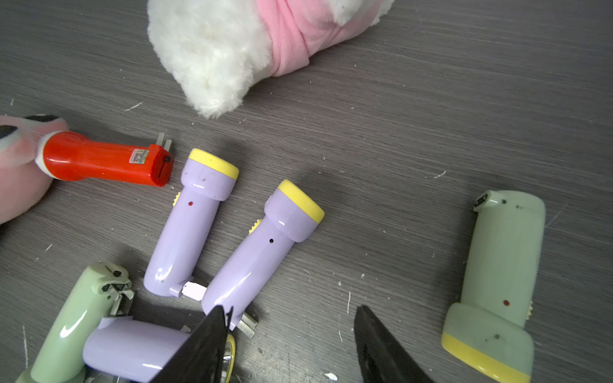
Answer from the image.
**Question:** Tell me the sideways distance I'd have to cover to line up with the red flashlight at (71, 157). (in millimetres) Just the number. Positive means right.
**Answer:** -217

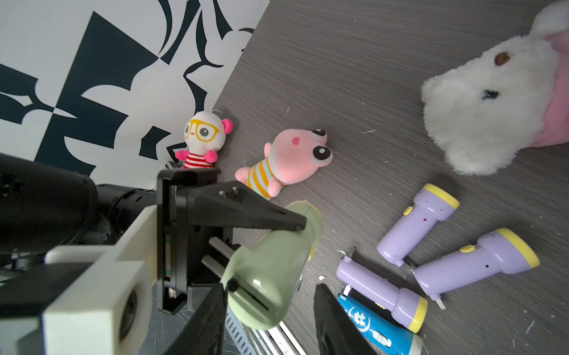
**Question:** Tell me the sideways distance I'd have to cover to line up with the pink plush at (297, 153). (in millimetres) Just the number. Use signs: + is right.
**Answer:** +37

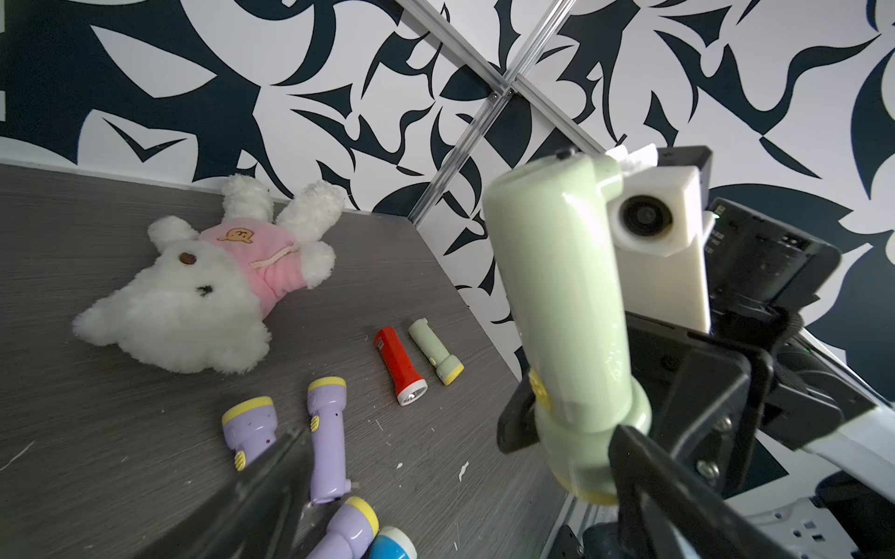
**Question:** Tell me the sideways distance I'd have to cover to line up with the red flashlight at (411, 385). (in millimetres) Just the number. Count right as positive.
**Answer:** -67

